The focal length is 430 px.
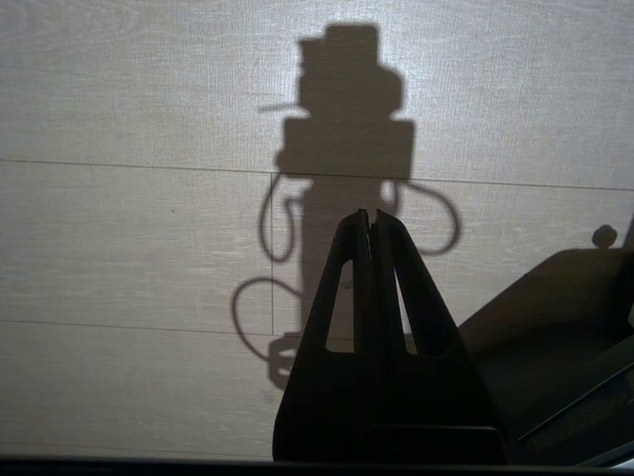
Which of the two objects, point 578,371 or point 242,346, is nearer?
point 578,371

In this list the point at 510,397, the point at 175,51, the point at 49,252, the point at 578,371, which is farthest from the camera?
the point at 49,252

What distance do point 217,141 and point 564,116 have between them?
13.67 inches

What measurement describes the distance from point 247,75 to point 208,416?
43.2 centimetres

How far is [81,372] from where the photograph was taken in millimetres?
559

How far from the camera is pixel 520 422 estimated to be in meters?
0.33

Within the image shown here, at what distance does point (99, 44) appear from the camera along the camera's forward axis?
41.5 cm

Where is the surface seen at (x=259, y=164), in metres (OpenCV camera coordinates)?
(-0.059, -0.076, 0.446)

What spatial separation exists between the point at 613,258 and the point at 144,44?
538mm

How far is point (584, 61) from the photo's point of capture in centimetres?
39.6

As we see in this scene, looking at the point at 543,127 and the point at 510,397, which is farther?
the point at 543,127

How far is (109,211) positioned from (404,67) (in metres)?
0.34

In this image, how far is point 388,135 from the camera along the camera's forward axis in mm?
429

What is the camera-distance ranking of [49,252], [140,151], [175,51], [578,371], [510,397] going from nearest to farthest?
[578,371], [510,397], [175,51], [140,151], [49,252]

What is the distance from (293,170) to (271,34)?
129 millimetres

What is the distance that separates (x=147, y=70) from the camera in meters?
0.42

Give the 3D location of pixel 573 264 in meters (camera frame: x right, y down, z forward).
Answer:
(0.287, 0.029, 0.467)

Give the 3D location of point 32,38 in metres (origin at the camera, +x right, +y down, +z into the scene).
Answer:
(-0.272, -0.191, 0.417)

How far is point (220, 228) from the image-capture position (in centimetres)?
47.3

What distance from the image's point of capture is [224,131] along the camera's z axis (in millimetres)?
437

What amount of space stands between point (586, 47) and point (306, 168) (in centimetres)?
28.8

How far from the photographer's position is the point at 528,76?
15.87 inches

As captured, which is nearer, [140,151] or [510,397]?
[510,397]
